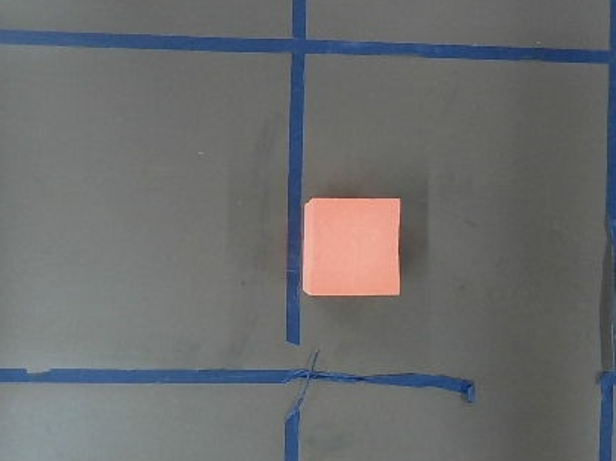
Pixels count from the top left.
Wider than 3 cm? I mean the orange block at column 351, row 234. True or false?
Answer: true
